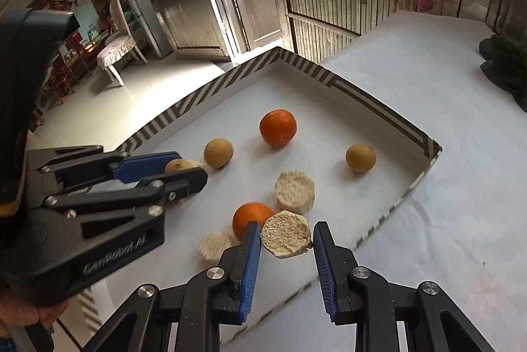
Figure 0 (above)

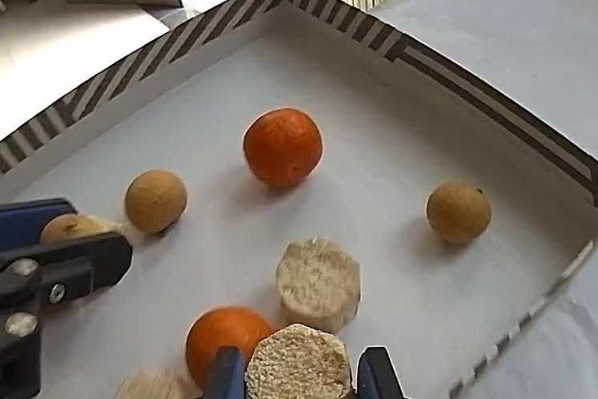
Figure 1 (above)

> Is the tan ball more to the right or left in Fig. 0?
right
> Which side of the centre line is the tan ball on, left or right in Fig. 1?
right
